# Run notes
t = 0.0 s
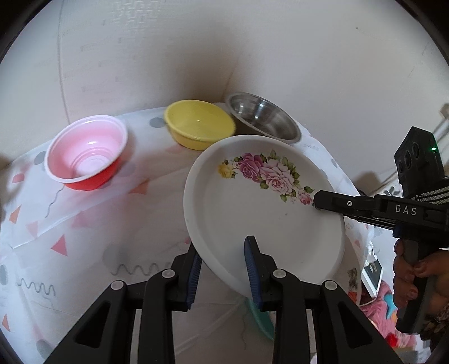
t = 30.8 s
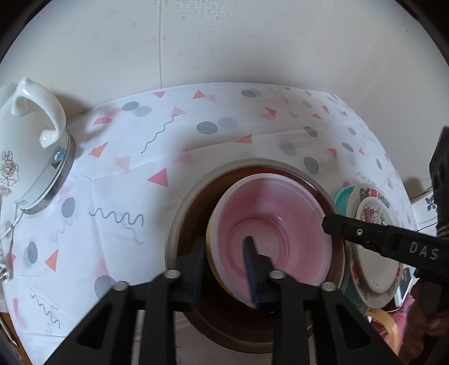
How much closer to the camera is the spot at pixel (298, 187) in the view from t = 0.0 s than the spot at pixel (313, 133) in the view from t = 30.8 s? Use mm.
122 mm
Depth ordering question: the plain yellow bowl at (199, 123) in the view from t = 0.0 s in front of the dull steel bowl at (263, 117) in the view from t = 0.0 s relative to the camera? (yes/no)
yes
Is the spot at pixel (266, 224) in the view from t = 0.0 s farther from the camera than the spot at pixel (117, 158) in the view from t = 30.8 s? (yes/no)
no
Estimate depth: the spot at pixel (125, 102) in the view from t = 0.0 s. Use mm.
270 mm
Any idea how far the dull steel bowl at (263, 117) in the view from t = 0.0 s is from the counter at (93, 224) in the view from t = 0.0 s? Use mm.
399 mm
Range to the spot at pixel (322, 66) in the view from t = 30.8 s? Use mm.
353 mm
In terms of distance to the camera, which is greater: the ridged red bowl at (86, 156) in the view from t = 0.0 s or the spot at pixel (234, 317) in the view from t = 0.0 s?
the ridged red bowl at (86, 156) in the view from t = 0.0 s
